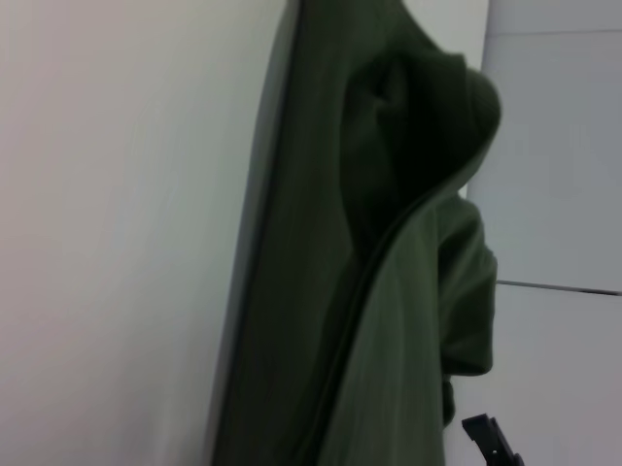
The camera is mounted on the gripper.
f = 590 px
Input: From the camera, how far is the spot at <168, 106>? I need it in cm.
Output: 16.2
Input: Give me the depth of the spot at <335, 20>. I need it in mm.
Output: 225
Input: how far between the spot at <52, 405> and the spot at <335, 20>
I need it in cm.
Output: 16.6
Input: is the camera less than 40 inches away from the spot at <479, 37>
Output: Yep.
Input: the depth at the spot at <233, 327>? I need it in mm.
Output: 204
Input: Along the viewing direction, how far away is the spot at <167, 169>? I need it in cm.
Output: 16.3
